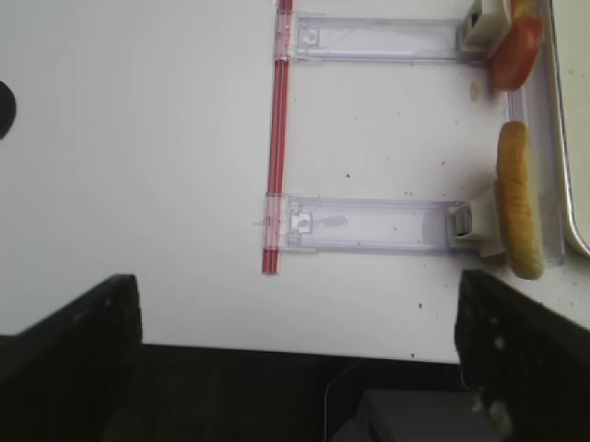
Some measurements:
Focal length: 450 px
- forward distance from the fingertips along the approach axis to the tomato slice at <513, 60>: 188 mm
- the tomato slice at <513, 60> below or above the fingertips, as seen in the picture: above
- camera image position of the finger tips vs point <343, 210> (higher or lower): lower
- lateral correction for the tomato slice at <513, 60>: right
